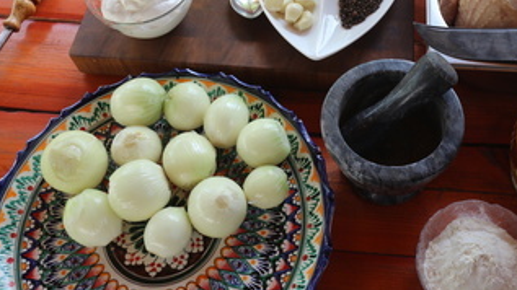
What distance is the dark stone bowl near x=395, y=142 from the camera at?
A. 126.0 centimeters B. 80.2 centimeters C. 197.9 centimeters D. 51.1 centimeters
B
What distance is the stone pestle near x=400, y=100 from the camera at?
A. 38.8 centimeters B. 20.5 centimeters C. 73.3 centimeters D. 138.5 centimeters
C
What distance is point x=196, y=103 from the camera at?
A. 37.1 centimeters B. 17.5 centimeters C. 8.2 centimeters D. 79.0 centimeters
D
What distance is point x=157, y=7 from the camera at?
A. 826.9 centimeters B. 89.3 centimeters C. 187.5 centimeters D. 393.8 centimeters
B
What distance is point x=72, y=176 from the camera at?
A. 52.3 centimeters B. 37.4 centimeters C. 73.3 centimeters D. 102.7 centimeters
C
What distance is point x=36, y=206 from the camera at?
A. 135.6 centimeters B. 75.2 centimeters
B
